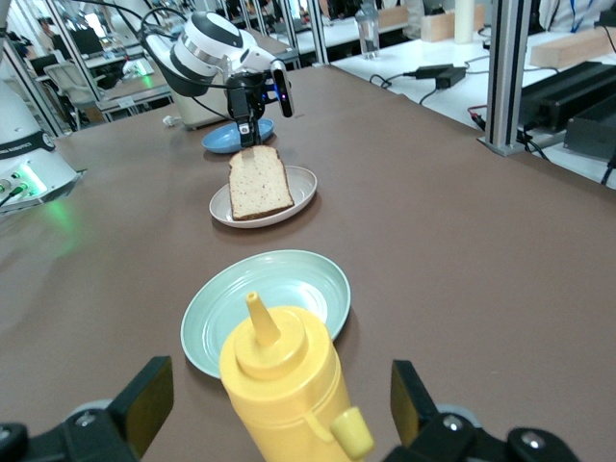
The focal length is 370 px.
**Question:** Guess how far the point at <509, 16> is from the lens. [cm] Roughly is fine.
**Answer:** About 54 cm

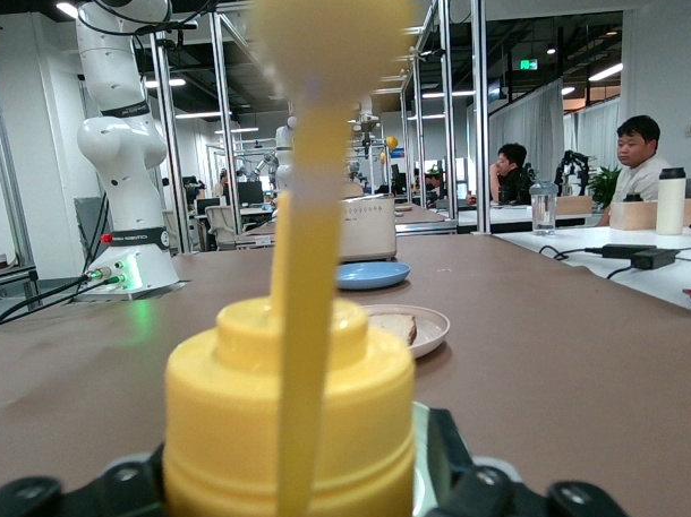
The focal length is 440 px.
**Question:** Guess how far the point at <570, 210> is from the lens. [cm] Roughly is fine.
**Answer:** About 236 cm

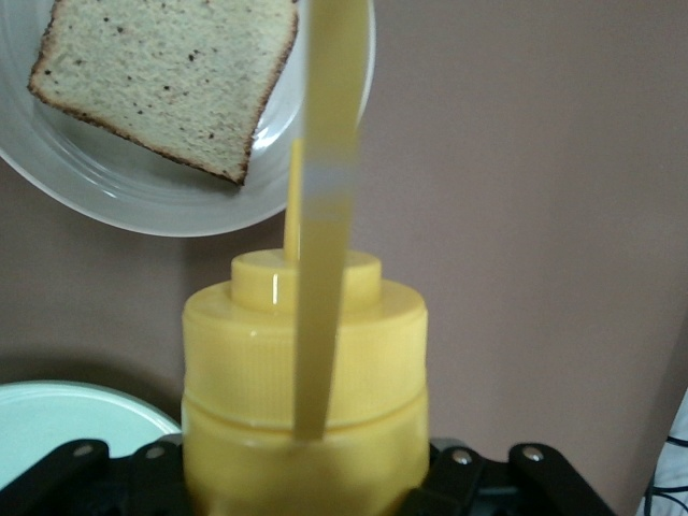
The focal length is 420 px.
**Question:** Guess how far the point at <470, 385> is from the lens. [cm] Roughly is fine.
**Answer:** About 32 cm

